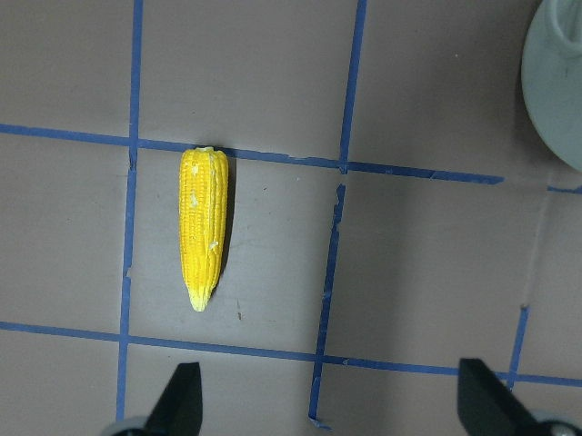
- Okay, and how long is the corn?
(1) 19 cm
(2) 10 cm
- 1
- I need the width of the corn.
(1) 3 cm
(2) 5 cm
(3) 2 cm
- 2
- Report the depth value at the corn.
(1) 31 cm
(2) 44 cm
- 2
